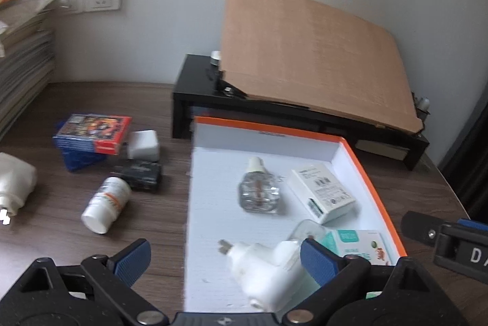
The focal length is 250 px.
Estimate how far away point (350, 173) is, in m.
0.334
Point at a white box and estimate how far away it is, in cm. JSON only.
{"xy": [324, 191], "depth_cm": 29.5}
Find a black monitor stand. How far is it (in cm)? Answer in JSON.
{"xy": [261, 104], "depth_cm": 32.8}
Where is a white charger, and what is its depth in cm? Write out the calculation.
Pixel: (144, 145)
Edge pixels: (126, 146), (160, 146)
Size in pixels = 160 - 126 = 34 px
True size ~ 4.4 cm
Depth = focal length * true size / size in pixels = 250 * 4.4 / 34 = 32.4 cm
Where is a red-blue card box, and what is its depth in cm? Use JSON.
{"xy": [93, 133], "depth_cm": 27.2}
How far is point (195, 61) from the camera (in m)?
0.423
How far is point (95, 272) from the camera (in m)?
0.081
